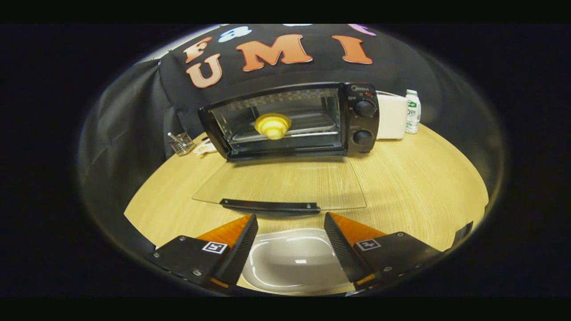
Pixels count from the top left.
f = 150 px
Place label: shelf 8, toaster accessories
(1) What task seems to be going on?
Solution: The gripper seems to be putting a yellow item into a toaster oven or taking it out.
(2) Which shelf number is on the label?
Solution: Shelf 8
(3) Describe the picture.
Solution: A wide-angle view shows a two-fingered gripper over a wooden table, facing an open toaster oven with a yellow item inside, and large letters on a dark backdrop behind it.
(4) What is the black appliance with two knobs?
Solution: A toaster oven
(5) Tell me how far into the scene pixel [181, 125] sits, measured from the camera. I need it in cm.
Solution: Approximately 93.8 centimetres
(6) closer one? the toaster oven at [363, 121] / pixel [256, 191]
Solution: The toaster oven at [363, 121]
